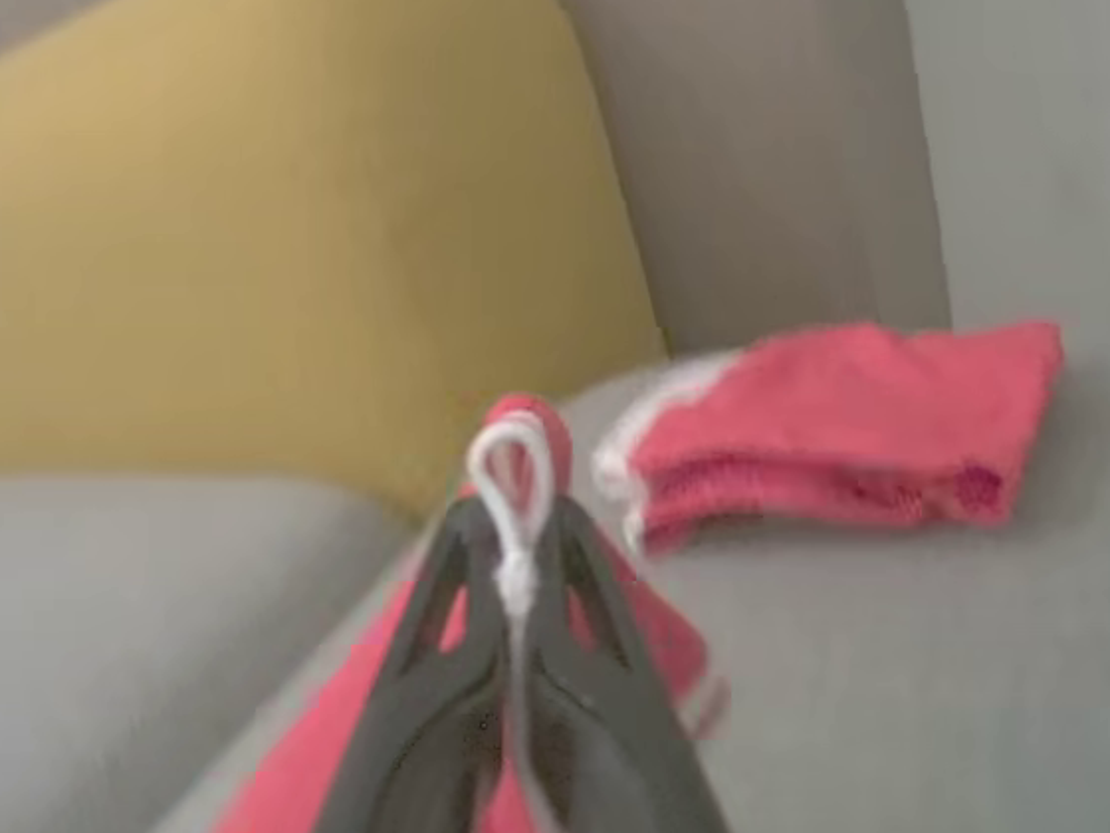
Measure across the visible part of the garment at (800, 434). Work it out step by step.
Physical size ≈ 15.9 cm
Edges: (597, 451), (1044, 414)
Size in pixels = √((1044 − 597)² + (451 − 414)²) = 449 px
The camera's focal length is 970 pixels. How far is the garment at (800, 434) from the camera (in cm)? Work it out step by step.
Depth = focal length × physical size / size in pixels = 970 × 15.9 / 449 = 34.3 cm
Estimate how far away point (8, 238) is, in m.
0.792
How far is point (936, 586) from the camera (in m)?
0.324
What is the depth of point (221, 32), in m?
0.594
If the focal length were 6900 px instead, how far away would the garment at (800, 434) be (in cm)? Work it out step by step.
Depth = focal length × physical size / size in pixels = 6900 × 15.9 / 449 = 244.3 cm
